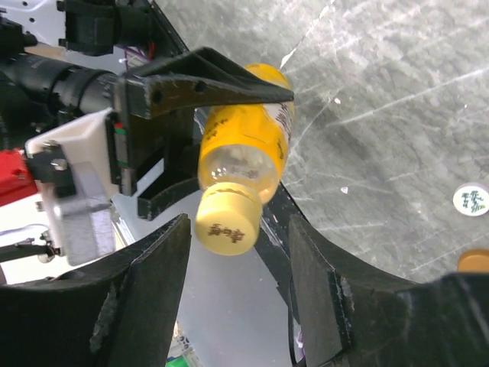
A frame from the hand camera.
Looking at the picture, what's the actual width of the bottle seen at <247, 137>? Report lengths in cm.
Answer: approx. 4.7 cm
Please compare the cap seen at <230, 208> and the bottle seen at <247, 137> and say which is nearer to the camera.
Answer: the cap
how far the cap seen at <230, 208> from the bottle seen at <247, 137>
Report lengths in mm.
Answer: approx. 56 mm
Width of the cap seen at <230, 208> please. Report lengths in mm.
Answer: approx. 28 mm
